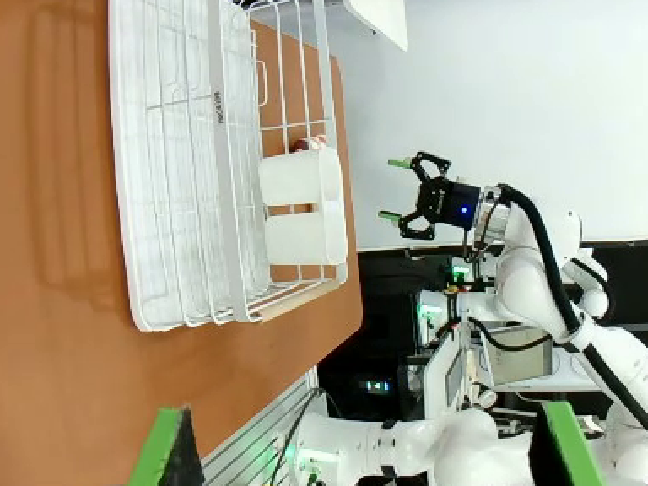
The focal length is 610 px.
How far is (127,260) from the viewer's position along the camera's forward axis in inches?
24.27

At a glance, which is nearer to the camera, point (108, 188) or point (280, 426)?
point (108, 188)

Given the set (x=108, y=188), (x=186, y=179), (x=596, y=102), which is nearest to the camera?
(x=108, y=188)

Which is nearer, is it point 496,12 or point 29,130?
point 29,130

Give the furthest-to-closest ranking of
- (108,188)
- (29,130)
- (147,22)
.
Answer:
(147,22)
(108,188)
(29,130)

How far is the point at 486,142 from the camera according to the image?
6.088 feet

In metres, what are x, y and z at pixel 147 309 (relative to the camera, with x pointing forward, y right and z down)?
(0.640, -0.191, 0.071)

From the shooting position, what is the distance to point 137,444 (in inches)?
23.80

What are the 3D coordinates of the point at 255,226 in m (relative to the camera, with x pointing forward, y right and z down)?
(0.878, -0.099, -0.023)

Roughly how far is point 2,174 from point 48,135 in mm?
67

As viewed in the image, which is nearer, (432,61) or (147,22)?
(147,22)

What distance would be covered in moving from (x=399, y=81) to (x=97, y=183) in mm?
1470

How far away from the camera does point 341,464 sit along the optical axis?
0.947 meters

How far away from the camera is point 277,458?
0.908 meters

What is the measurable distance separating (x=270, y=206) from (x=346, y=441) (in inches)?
15.94

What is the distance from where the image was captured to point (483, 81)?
182.0 cm

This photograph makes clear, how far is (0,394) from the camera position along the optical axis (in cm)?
45.0

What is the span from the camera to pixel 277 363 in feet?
3.009

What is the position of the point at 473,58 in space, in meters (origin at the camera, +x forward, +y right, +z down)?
(1.815, 0.462, -0.580)

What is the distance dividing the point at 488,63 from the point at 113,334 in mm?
1554

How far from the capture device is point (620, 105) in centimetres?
169.8

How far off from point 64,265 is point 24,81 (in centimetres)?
17.2

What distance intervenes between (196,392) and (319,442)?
0.326m
